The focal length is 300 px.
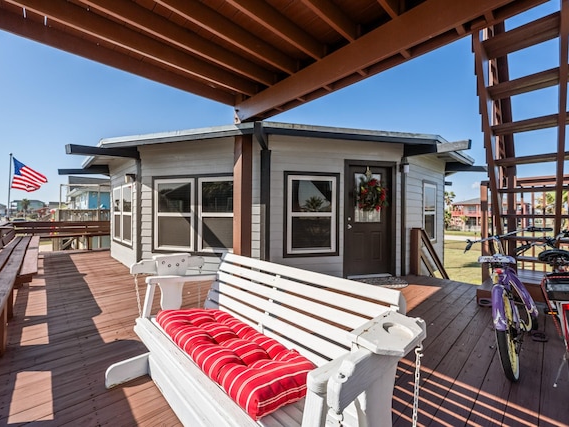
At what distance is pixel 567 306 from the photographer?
5.93 feet

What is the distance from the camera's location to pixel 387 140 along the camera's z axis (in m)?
5.04

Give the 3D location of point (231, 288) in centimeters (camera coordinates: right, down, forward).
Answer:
(-39, 55, 217)

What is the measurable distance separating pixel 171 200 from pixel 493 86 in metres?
4.87

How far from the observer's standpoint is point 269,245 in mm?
4806

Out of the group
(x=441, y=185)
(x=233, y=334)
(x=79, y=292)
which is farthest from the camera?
(x=441, y=185)

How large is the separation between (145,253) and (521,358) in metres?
5.52

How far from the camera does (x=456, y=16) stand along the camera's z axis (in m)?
1.57

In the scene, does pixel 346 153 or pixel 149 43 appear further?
pixel 346 153

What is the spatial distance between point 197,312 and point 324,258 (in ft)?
10.8

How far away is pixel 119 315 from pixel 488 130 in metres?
4.13

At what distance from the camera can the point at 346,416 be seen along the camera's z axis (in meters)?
1.09

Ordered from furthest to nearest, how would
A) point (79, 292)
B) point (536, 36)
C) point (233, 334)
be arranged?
point (79, 292) > point (536, 36) > point (233, 334)

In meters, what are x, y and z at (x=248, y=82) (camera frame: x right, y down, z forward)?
(-0.35, -1.26, 2.82)

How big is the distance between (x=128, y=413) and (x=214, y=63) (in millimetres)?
2560

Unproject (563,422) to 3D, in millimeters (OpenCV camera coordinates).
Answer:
(1537, 1151, 1645)

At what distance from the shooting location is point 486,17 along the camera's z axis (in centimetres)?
158

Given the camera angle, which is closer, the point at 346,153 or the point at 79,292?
the point at 79,292

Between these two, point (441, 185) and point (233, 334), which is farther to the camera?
point (441, 185)

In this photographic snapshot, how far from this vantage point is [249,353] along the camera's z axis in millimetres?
1492

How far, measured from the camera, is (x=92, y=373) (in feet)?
6.93

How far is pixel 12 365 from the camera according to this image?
2202mm

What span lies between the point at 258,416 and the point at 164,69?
102 inches
